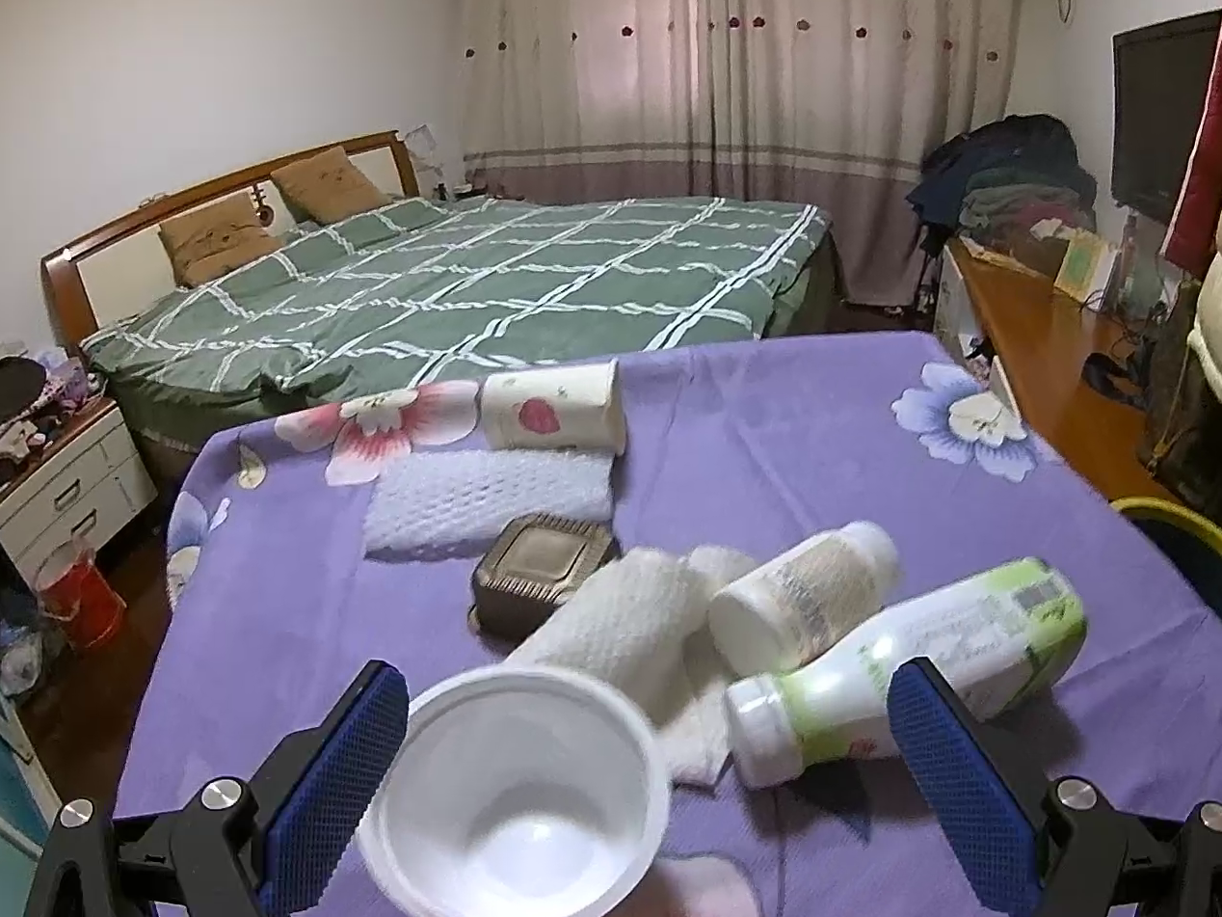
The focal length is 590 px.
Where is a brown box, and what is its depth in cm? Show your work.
Location: (541, 561)
Endpoints: (474, 622), (583, 521)
Span in the image = sqrt((583 - 474)**2 + (622 - 521)**2) = 149 px
Physical span ~ 7.2 cm
Distance from the camera = focal length * physical span / span in the image = 590 * 7.2 / 149 = 28.5 cm
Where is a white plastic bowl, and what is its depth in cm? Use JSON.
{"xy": [517, 822], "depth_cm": 19.5}
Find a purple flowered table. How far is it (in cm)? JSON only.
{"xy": [791, 470], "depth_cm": 36.5}
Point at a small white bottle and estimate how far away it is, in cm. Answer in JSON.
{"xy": [806, 585], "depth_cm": 22.4}
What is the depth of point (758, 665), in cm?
22.5
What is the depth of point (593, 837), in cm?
19.0
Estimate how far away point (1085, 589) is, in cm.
26.3
